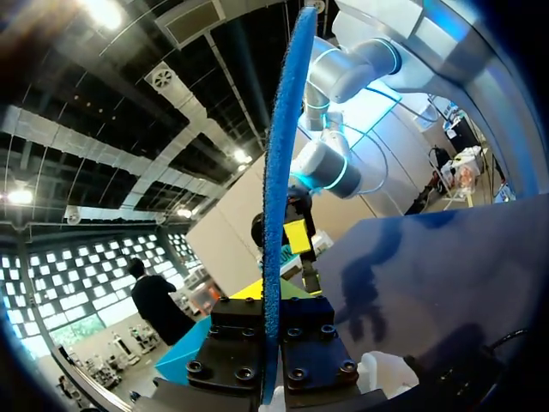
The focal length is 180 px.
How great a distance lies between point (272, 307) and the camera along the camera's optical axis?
0.227ft

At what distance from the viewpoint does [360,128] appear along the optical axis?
1.57 m

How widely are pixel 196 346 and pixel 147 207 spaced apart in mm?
7986

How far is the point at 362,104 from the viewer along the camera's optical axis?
1468mm

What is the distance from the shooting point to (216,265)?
2600 millimetres

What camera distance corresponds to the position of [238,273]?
254.5 centimetres

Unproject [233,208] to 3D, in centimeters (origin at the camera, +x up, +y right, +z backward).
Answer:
(3.1, -54.3, -248.0)

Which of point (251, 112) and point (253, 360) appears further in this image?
point (251, 112)

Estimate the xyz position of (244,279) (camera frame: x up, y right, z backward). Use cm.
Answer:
(-101.9, -41.4, -253.0)

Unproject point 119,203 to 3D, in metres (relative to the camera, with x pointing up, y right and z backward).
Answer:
(0.238, -5.554, -4.838)

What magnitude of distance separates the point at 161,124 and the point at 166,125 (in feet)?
0.62

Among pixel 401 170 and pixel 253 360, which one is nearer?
pixel 253 360

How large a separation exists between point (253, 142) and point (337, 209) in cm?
628.5

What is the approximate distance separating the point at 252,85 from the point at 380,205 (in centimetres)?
525.9

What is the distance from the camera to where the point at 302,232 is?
0.680ft

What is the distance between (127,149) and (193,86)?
107.60 inches

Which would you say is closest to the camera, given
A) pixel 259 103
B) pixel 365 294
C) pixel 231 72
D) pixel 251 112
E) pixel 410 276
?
pixel 410 276

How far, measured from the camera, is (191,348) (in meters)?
0.51

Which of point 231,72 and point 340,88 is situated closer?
point 340,88

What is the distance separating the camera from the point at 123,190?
15.624 ft

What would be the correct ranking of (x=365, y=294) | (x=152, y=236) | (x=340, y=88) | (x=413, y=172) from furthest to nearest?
(x=152, y=236)
(x=413, y=172)
(x=365, y=294)
(x=340, y=88)

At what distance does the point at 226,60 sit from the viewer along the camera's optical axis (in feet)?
12.31

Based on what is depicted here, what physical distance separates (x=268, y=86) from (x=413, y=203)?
5.81 metres
